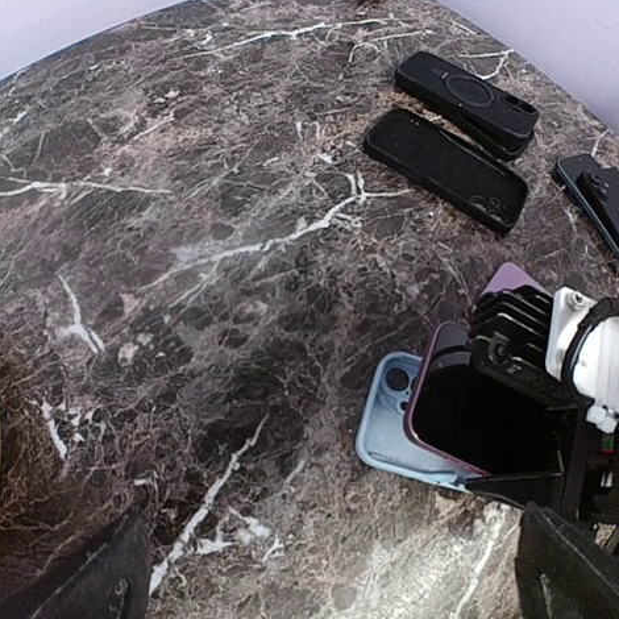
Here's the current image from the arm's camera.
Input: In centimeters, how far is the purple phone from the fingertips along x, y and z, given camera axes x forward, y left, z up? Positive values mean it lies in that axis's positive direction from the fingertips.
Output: (12.3, -6.8, -0.1)
